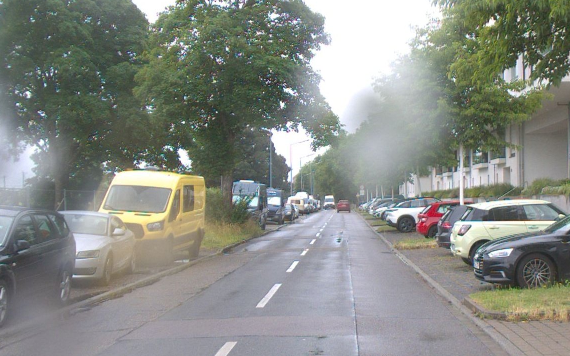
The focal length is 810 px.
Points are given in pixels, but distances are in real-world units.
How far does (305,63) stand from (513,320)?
30.1 m

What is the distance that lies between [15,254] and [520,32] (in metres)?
7.47

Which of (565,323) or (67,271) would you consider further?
(67,271)

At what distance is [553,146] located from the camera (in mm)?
56382

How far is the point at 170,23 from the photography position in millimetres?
36821

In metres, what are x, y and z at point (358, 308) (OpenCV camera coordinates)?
(1.09, 1.85, 11.92)

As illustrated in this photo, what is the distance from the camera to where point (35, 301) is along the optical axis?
41.3ft

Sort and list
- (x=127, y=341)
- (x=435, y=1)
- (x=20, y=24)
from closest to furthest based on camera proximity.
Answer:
(x=127, y=341), (x=435, y=1), (x=20, y=24)

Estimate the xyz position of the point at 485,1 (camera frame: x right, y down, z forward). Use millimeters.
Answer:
(2484, -2094, 9925)

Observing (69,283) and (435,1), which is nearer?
(435,1)

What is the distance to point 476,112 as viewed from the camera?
27571mm

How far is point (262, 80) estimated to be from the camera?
125 feet

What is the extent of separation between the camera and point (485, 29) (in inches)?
425

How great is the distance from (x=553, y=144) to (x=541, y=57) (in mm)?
47877

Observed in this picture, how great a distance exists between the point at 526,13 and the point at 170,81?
87.0ft

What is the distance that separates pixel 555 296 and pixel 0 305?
7.67 metres

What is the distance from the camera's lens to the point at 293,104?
40.1 m

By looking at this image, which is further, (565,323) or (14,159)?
(14,159)

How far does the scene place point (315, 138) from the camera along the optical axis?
40724mm

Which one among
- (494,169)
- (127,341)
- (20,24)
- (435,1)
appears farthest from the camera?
(494,169)

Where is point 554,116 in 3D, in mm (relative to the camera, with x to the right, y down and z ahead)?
(16629, -3670, 48759)

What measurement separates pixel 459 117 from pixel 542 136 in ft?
103

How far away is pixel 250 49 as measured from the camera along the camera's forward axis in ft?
137
